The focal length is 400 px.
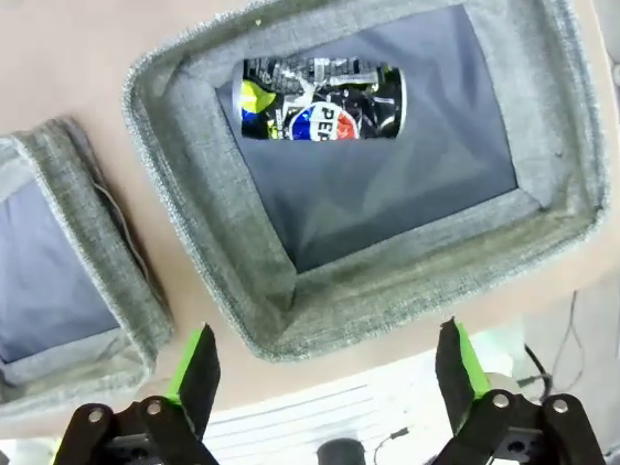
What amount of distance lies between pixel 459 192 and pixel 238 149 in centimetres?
17.6

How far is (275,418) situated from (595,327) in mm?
1549

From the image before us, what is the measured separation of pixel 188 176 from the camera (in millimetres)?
261

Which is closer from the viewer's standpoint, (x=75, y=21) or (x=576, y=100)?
(x=576, y=100)

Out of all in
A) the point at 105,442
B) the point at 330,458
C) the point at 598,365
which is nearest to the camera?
the point at 105,442

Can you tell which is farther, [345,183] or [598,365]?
[598,365]

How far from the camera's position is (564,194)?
0.283m

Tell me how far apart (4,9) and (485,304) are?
526mm

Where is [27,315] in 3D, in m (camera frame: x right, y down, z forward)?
(-0.291, 0.086, 0.335)

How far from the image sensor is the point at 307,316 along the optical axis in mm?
292

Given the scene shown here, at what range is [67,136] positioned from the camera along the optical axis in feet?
0.892

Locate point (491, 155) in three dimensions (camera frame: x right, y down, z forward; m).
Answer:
(0.147, -0.062, 0.298)

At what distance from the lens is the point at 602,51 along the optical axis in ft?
0.895

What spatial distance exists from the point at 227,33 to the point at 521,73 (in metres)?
0.223

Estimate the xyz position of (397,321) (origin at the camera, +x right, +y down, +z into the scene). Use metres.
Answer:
(0.059, 0.060, 0.261)

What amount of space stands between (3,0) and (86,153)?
18.0 centimetres

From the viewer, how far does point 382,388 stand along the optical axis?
55.1cm

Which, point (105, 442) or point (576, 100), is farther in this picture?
point (576, 100)

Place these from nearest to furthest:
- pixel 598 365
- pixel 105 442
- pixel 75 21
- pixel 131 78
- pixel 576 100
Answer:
pixel 105 442 < pixel 131 78 < pixel 576 100 < pixel 75 21 < pixel 598 365

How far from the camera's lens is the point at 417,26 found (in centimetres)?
26.2

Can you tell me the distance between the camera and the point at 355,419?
57.6cm

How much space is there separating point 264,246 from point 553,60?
26.3 cm

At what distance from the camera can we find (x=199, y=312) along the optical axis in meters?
0.342
